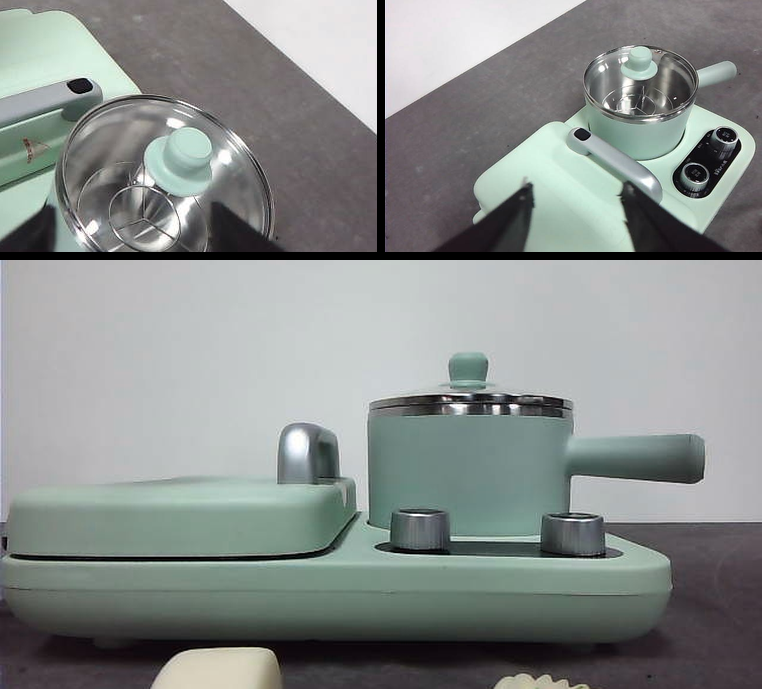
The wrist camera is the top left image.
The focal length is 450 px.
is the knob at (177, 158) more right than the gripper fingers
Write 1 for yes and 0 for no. 1
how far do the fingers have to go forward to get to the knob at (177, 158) Roughly 150 mm.
